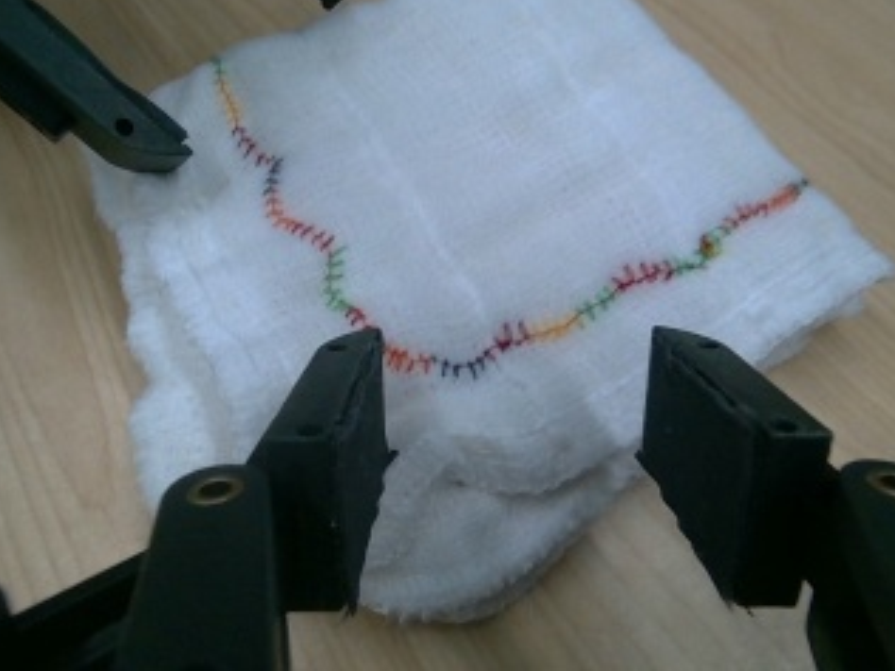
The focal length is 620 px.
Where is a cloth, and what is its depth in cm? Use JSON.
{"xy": [480, 179], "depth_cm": 13.0}
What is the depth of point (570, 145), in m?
0.13
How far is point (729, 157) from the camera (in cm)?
13.7
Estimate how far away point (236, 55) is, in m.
0.14
